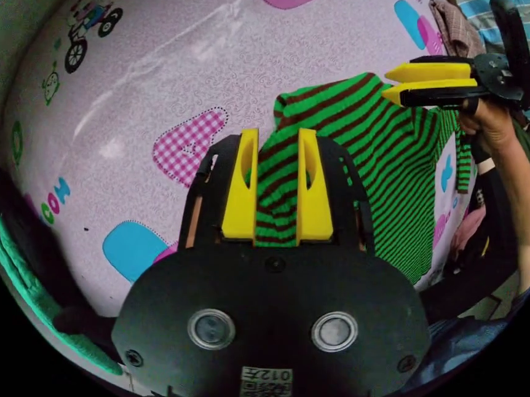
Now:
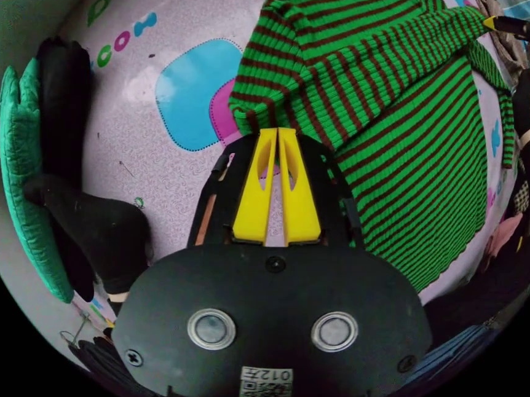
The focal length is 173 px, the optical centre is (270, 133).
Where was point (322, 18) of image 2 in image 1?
hidden
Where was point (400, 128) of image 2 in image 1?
hidden
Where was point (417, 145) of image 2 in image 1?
hidden
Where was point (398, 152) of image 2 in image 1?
hidden
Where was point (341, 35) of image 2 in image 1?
hidden
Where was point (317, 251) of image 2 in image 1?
on the gripper
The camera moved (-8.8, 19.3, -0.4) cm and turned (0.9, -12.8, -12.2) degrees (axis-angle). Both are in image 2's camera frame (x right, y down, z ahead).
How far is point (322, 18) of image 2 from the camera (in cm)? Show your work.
Same point in image 1: hidden, so can't triangulate
Depth by eye ≈ 18.4 cm
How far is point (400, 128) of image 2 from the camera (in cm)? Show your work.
Same point in image 1: hidden, so can't triangulate
Depth by eye ≈ 18.3 cm
